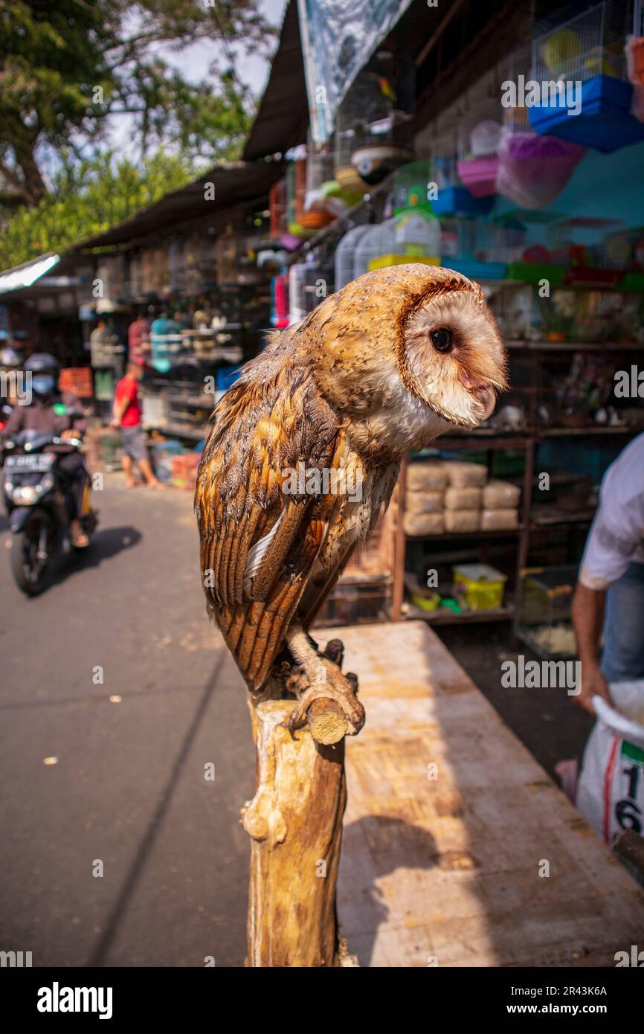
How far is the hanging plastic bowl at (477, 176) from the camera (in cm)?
367.4
